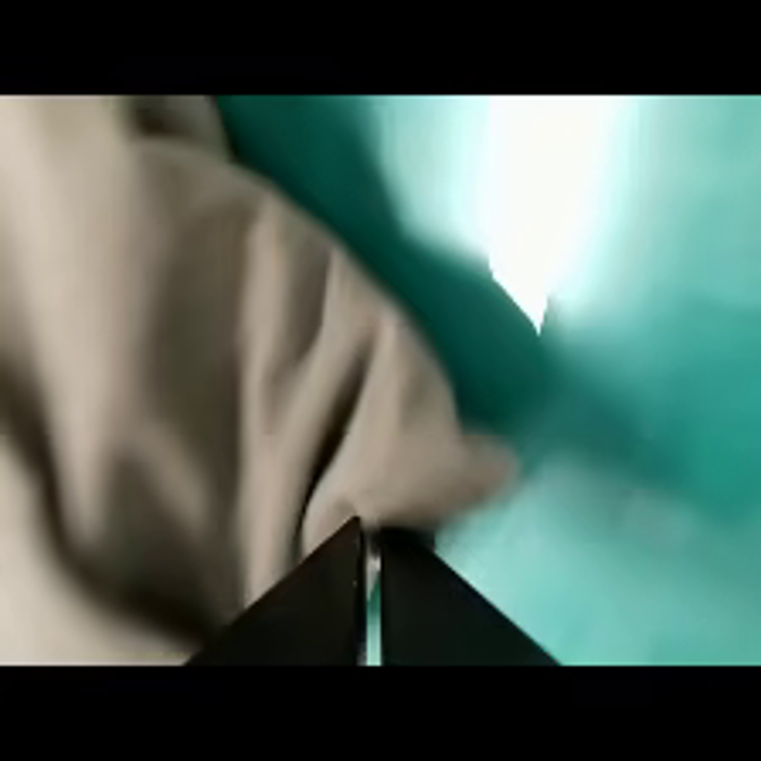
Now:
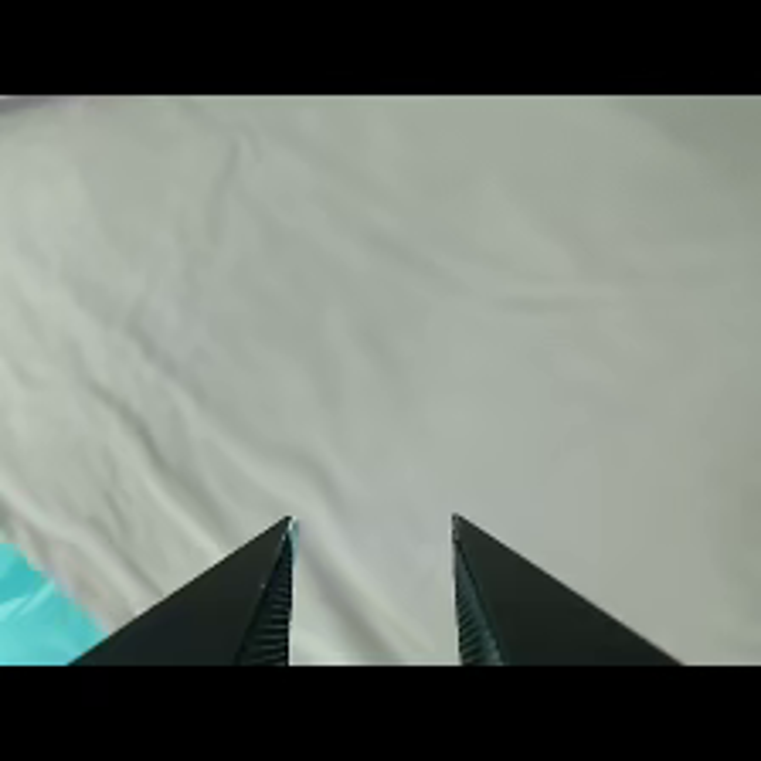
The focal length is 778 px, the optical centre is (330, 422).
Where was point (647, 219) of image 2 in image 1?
out of view
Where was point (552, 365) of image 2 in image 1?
out of view
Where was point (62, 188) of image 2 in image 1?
out of view
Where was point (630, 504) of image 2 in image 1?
out of view
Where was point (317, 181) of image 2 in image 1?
out of view
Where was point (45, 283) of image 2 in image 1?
out of view
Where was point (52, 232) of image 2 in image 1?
out of view
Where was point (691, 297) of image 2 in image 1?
out of view
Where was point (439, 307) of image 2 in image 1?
out of view
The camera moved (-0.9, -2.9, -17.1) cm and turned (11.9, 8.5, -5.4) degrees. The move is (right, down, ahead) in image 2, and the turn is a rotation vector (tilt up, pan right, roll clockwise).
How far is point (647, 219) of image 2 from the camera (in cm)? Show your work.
In image 1: out of view, so can't triangulate
Depth ≈ 27.0 cm
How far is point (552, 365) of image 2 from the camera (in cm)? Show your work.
In image 1: out of view, so can't triangulate
Depth ≈ 28.9 cm
